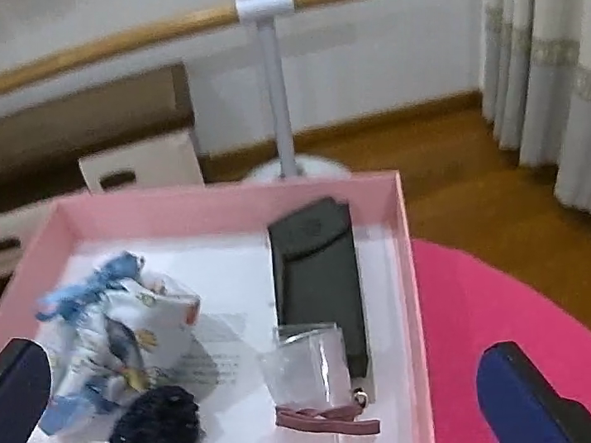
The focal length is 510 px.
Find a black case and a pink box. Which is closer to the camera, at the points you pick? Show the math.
Black case: at (314, 259), depth ≈ 34.7 cm
Pink box: at (204, 236), depth ≈ 41.9 cm
Comparison: 34.7 < 41.9
Closer to the camera: black case
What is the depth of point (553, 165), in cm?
145.5
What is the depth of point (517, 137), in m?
1.45
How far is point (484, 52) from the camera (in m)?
1.64
